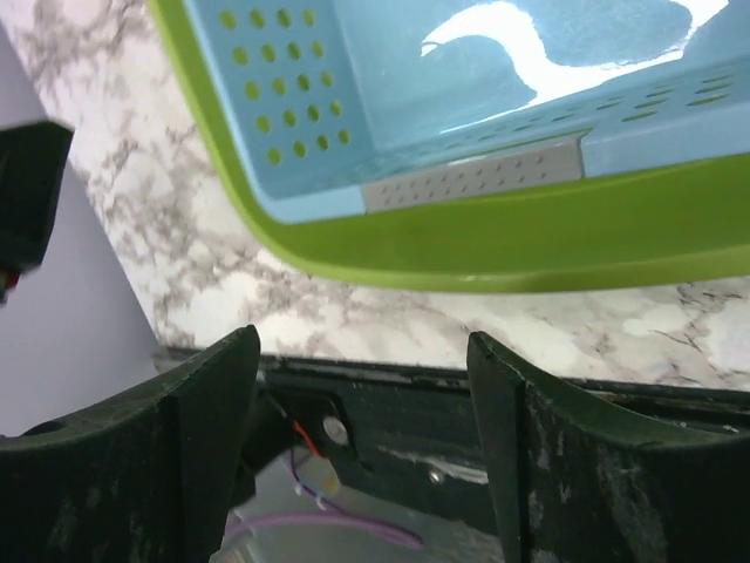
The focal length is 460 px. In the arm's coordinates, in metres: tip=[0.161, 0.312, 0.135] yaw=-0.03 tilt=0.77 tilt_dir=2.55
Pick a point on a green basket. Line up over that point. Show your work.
Green basket: at (665, 225)
Where the gripper would land: (434, 294)
Error right in the image ~ 0.069 m
Error up in the image ~ 0.040 m
Image right, in the arm's axes = (cos(yaw), sin(yaw)) = (cos(-0.03), sin(-0.03)) = (1.000, -0.030)
Image up, in the arm's axes = (-sin(yaw), cos(yaw)) = (0.030, 1.000)
Move = error right * image right + error up * image up = 0.069 * (1.000, -0.030) + 0.040 * (0.030, 1.000) = (0.070, 0.038) m
Target = tip + move = (0.161, 0.312) + (0.070, 0.038) = (0.231, 0.350) m
Distance to move = sqrt(0.070**2 + 0.038**2) = 0.080 m
Lined up to begin with (within 0.02 m)? 0.080 >= 0.02, so no
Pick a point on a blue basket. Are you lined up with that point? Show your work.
Blue basket: at (383, 104)
Where the gripper would land: (434, 294)
Error right in the image ~ -0.085 m
Error up in the image ~ 0.056 m
Image right, in the arm's axes = (cos(yaw), sin(yaw)) = (cos(-0.03), sin(-0.03)) = (1.000, -0.030)
Image up, in the arm's axes = (-sin(yaw), cos(yaw)) = (0.030, 1.000)
Move = error right * image right + error up * image up = -0.085 * (1.000, -0.030) + 0.056 * (0.030, 1.000) = (-0.083, 0.059) m
Target = tip + move = (0.161, 0.312) + (-0.083, 0.059) = (0.078, 0.371) m
Distance to move = sqrt((-0.083)**2 + 0.059**2) = 0.102 m
Lined up (within 0.02 m)? 0.102 >= 0.02, so no
